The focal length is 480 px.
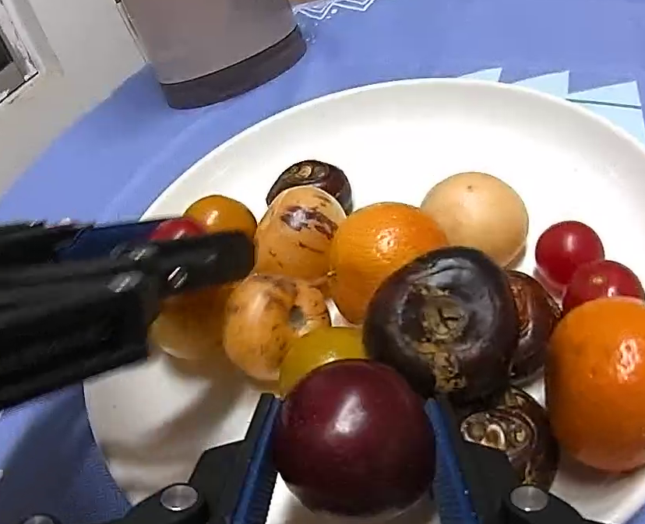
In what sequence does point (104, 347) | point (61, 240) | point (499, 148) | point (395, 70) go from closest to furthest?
point (104, 347)
point (61, 240)
point (499, 148)
point (395, 70)

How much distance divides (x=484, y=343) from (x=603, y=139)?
5.49 inches

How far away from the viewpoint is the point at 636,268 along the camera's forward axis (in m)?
0.160

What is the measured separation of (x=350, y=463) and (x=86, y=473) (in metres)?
0.155

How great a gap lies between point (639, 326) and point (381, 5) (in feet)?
1.598

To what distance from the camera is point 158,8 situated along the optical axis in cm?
36.8

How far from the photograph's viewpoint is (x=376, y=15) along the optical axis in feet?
1.505

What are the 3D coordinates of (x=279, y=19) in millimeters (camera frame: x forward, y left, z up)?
(414, 44, 231)

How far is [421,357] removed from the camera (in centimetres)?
11.9

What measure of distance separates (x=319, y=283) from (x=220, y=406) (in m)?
0.063

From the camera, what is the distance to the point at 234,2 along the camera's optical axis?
1.217 feet

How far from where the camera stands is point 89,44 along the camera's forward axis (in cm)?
123.5

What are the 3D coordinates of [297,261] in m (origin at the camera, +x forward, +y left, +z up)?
(0.178, 0.009, 0.000)

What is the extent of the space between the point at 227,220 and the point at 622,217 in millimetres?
172

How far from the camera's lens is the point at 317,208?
18.4cm

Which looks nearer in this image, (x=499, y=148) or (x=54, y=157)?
(x=499, y=148)

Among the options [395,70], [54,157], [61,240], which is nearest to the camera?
[61,240]

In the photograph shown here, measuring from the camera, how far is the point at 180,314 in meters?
0.174

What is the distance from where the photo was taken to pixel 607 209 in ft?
0.600

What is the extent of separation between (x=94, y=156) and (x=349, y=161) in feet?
0.967

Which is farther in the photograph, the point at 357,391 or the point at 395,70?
the point at 395,70

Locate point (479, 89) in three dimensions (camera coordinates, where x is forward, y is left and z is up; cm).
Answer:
(24.0, -8.4, 9.6)

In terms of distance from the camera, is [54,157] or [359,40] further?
[54,157]
